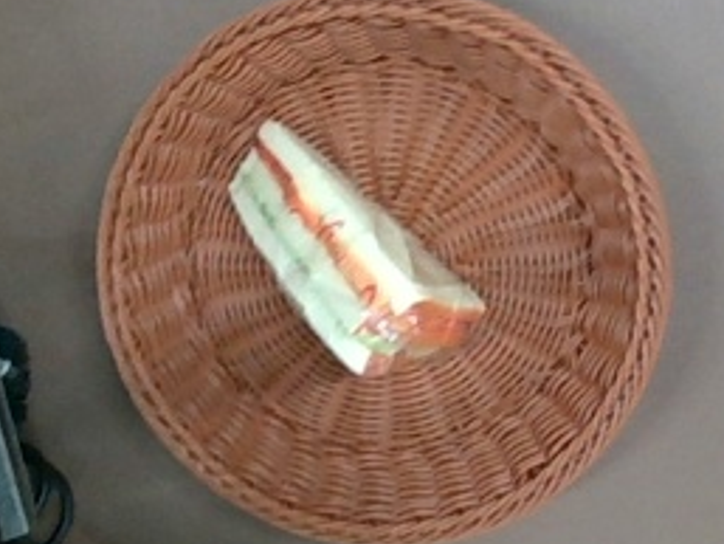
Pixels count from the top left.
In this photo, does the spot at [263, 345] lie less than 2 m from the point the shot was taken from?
Yes.
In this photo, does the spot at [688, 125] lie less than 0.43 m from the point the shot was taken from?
No.
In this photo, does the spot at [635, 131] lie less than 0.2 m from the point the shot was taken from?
No.
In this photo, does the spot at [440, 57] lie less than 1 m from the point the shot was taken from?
Yes.
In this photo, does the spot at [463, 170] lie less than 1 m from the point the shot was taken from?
Yes.
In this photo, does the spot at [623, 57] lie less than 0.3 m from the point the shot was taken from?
No.
